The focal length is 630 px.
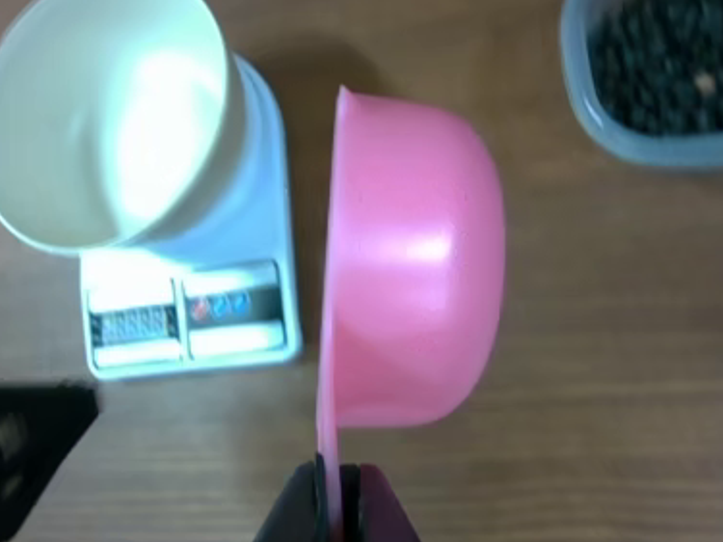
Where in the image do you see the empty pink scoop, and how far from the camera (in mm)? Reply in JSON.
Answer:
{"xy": [415, 286], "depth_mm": 95}

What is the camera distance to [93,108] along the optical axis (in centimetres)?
40.6

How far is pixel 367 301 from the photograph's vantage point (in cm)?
9.6

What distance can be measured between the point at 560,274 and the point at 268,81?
232 millimetres

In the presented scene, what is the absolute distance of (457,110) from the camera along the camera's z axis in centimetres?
38.8

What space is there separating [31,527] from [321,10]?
1.349 ft

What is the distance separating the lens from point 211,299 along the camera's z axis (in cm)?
39.1

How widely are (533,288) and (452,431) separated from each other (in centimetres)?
9.4

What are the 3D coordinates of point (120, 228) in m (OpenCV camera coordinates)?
(-0.154, -0.027, 0.394)

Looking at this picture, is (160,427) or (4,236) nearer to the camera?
(160,427)

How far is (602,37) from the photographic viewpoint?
325 millimetres

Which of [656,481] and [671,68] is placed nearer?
[671,68]

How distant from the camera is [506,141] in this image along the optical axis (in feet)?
1.239

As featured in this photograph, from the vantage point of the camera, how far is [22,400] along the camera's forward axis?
0.251 metres

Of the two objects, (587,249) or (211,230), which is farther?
(211,230)

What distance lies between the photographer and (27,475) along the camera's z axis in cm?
24.6

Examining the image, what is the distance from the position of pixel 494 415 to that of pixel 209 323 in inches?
7.13

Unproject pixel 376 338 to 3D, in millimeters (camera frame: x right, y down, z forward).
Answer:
(2, 10, 97)
